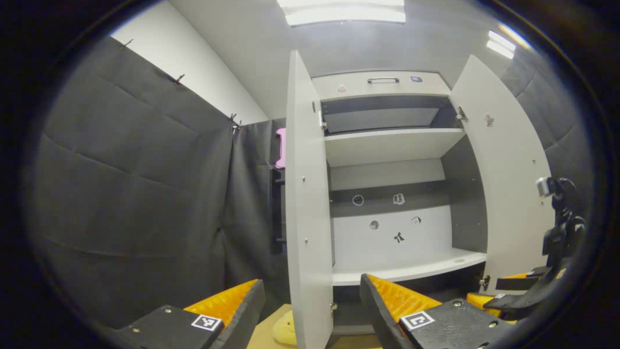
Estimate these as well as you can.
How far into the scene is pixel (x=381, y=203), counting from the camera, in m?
0.630 meters
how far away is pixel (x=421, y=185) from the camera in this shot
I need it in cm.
61.0 centimeters
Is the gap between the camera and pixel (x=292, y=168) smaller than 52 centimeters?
yes
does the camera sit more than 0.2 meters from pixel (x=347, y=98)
yes
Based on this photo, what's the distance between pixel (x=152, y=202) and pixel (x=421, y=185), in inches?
43.6 inches
